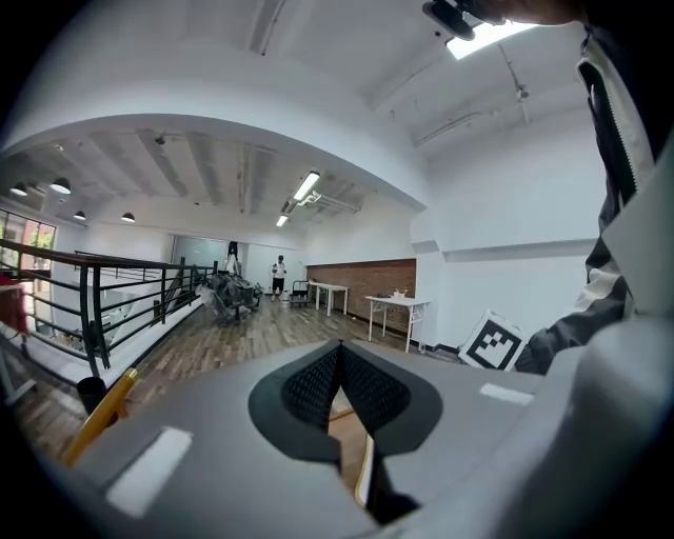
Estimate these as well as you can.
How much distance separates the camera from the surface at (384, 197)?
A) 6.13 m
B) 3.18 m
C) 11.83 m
B) 3.18 m
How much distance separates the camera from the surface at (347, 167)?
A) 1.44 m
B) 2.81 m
A) 1.44 m
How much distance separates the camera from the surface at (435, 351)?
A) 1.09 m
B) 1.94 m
B) 1.94 m
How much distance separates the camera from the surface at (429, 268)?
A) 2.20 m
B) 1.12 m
A) 2.20 m
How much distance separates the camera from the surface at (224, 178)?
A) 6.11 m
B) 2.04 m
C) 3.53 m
C) 3.53 m
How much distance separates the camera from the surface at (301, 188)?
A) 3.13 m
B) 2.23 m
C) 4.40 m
A) 3.13 m
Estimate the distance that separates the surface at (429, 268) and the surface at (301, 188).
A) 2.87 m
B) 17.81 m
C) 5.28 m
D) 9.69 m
A) 2.87 m
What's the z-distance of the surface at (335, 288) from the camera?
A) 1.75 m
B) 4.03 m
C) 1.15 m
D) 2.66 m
B) 4.03 m
